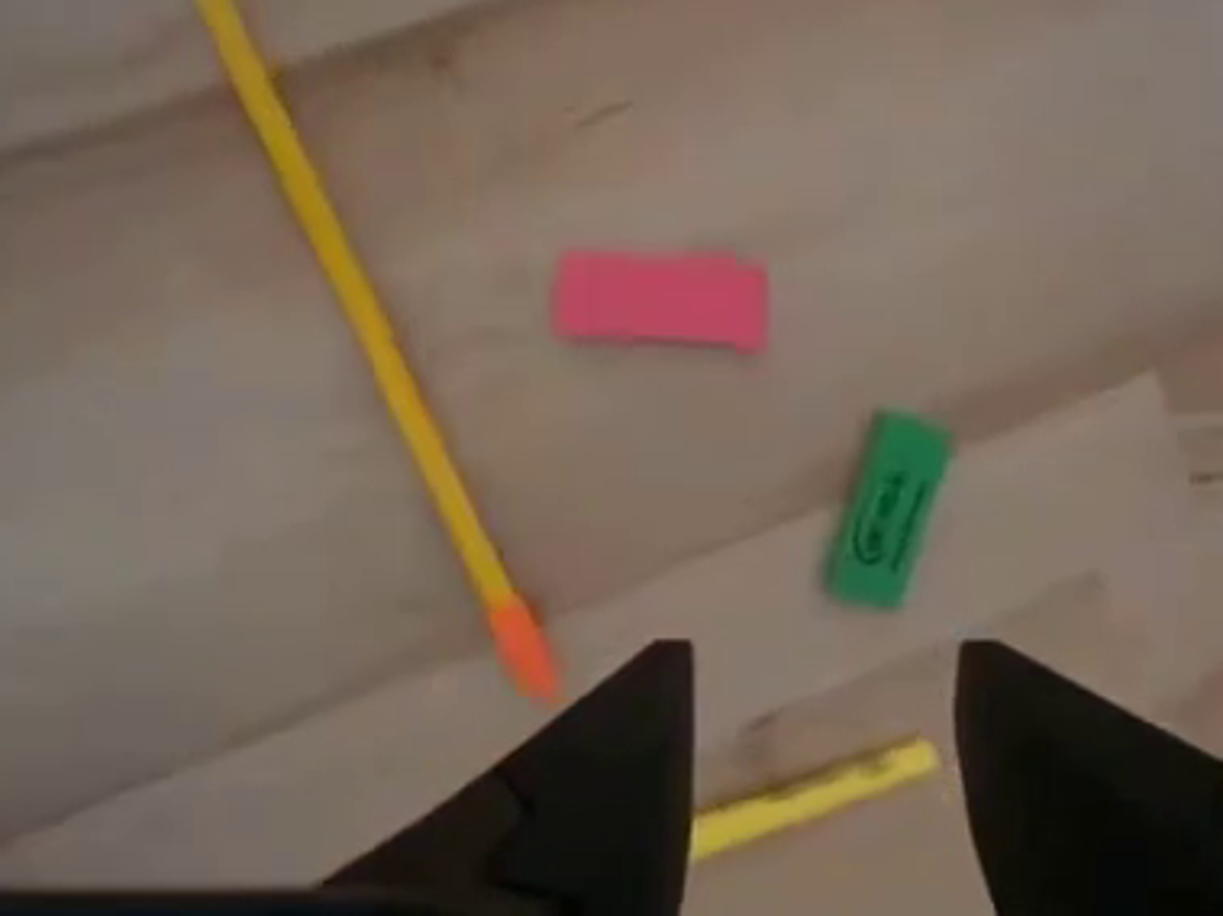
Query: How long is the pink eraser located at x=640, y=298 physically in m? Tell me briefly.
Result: 0.050m end to end.
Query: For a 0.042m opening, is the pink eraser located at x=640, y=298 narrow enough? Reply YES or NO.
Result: YES
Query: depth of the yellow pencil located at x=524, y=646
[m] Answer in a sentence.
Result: It's roughly 0.248m from the lens.
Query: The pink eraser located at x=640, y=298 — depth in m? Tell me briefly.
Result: About 0.246m from the camera.
